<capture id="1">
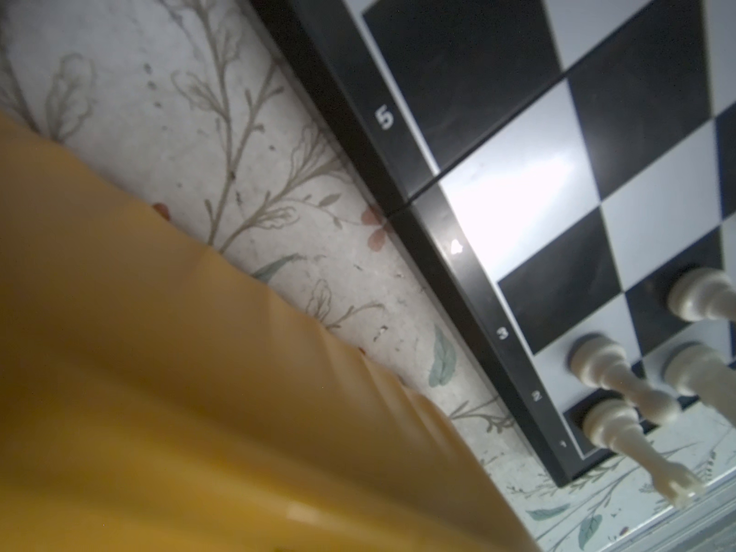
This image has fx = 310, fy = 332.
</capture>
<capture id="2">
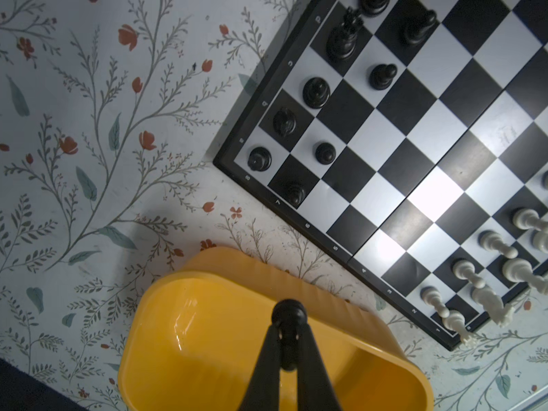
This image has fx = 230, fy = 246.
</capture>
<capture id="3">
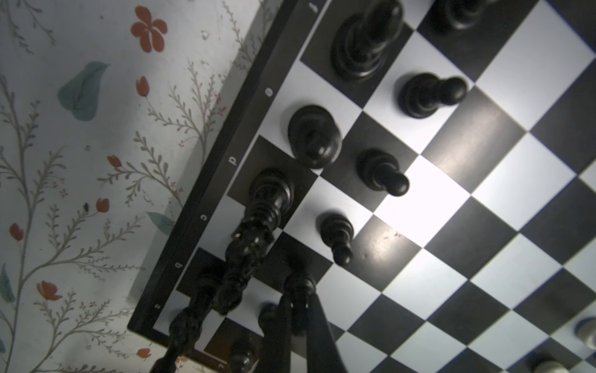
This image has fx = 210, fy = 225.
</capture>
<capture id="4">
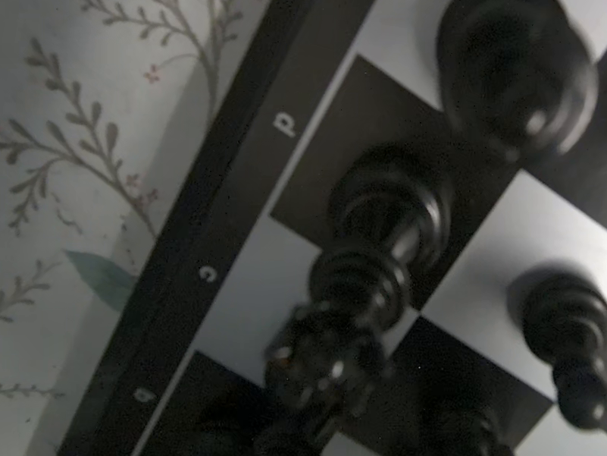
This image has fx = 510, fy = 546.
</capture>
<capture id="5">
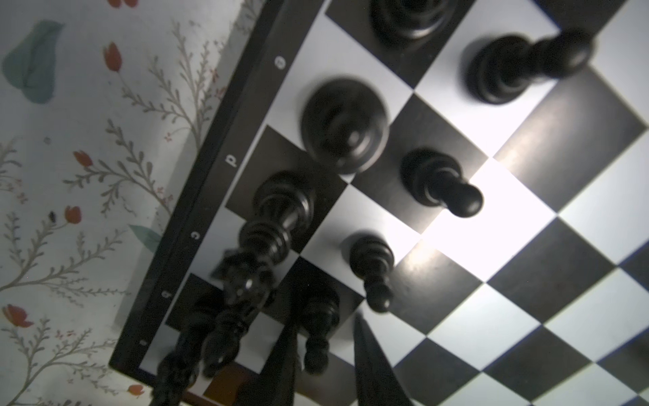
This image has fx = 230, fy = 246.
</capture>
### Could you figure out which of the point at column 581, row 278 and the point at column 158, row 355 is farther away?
the point at column 158, row 355

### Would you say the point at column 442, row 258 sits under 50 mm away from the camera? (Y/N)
N

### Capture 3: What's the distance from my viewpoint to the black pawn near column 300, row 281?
around 98 mm

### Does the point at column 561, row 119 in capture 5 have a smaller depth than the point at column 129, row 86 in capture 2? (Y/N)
Y

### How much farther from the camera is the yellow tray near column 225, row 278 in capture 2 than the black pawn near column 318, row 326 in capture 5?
79 mm

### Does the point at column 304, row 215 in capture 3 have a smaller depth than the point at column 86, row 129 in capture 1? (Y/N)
N

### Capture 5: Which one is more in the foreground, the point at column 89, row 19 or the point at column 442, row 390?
the point at column 89, row 19

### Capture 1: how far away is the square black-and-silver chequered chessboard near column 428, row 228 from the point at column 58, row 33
around 84 mm

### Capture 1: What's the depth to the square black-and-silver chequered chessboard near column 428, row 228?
around 75 mm

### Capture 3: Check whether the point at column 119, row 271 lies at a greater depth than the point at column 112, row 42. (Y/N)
Y

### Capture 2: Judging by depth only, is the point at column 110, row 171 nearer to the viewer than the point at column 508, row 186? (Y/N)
N

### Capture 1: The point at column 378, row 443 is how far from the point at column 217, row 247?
around 58 mm

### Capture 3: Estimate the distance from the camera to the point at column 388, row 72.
around 83 mm

